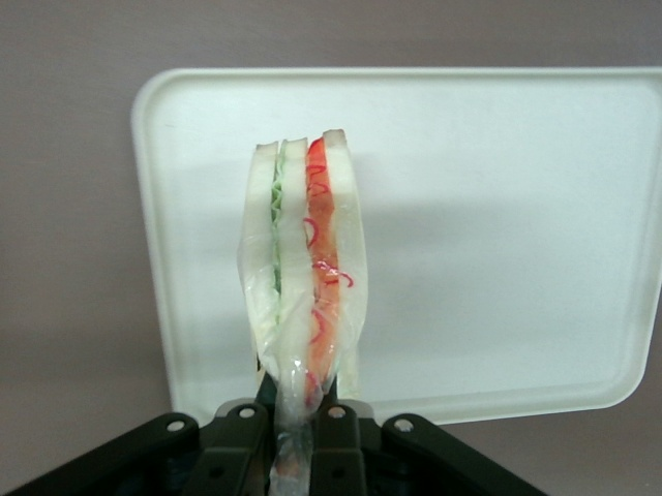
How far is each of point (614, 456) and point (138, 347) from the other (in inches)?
16.61

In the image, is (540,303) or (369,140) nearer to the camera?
(369,140)

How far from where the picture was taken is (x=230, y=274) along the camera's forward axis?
284mm

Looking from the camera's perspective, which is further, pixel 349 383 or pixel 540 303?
pixel 540 303

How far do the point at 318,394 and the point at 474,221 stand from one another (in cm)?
20.8

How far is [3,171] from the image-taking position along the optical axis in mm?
254

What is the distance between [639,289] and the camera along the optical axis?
12.71 inches

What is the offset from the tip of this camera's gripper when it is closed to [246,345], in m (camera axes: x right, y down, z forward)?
(-0.053, 0.016, 0.135)

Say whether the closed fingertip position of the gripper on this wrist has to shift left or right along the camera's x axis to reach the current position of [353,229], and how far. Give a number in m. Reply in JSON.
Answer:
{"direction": "right", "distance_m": 0.020}

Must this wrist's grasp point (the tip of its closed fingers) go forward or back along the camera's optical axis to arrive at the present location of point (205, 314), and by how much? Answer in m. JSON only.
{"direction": "forward", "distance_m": 0.126}

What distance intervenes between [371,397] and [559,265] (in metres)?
0.179

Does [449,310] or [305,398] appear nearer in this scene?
[305,398]

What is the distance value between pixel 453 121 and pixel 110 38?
22.4cm

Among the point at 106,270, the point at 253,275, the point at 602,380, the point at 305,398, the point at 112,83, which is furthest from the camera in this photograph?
the point at 602,380

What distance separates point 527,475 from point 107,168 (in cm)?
42.3

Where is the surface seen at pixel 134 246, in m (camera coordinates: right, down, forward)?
(-0.136, -0.005, 0.274)

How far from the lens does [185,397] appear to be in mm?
299

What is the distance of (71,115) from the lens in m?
0.250

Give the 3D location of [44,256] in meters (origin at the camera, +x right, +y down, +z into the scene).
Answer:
(-0.195, 0.002, 0.270)

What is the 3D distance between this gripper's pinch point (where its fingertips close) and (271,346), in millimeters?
33

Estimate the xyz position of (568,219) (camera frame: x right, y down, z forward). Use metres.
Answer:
(0.177, -0.026, 0.301)

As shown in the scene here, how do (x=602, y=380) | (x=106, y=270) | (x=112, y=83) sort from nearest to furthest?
1. (x=112, y=83)
2. (x=106, y=270)
3. (x=602, y=380)

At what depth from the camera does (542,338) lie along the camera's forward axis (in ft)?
1.065

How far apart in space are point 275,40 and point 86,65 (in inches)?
4.60

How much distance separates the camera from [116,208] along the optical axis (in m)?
0.267

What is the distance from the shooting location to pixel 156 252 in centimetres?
27.3

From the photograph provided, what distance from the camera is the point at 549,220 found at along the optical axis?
0.300 metres
